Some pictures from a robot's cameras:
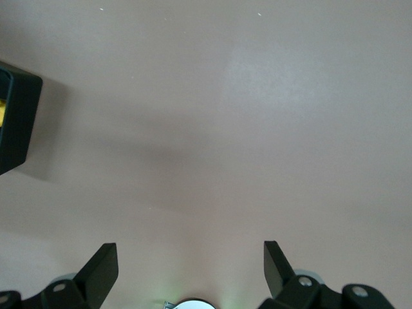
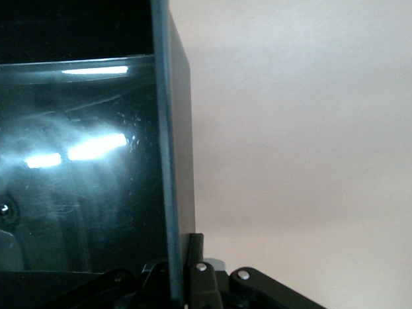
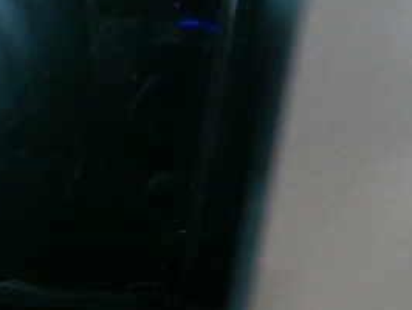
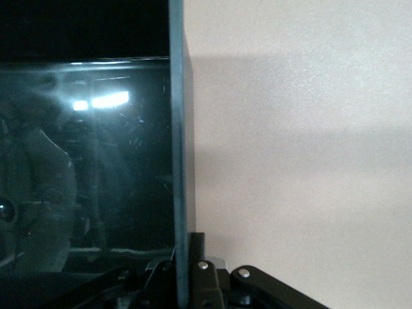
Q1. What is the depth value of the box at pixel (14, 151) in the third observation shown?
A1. 0.206 m

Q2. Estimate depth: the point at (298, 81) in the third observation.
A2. 0.208 m

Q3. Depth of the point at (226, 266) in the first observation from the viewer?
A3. 0.673 m

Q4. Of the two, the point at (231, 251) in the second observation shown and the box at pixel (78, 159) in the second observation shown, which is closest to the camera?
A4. the box at pixel (78, 159) in the second observation shown

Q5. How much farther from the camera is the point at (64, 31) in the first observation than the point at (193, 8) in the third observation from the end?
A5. 0.223 m

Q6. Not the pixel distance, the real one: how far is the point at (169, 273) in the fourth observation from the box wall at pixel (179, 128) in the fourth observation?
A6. 0.069 m

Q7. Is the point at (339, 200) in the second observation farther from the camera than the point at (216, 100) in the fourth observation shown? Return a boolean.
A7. true

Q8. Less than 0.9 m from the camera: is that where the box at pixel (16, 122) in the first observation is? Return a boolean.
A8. true

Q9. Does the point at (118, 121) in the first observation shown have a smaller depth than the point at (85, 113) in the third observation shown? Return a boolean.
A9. false

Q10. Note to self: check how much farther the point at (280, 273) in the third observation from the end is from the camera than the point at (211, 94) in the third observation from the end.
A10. 0.072 m

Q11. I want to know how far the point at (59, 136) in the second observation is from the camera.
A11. 0.191 m

